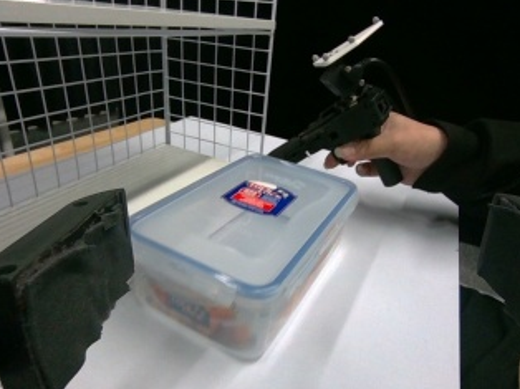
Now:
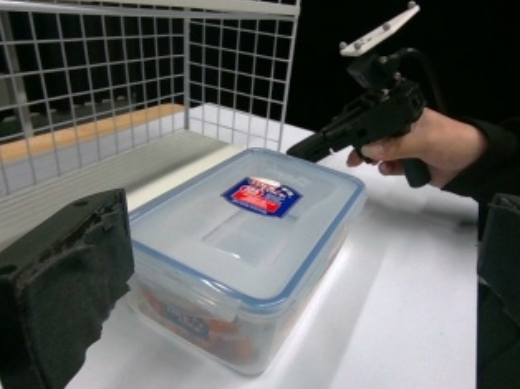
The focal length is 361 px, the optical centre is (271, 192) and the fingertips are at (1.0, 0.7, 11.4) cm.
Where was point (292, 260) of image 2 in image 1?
[285, 253]
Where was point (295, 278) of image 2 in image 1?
[288, 268]
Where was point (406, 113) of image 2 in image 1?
[373, 116]
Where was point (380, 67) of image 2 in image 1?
[346, 75]
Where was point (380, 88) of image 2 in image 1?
[349, 95]
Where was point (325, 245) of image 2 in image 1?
[316, 240]
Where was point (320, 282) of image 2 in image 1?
[314, 275]
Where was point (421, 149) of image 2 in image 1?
[389, 150]
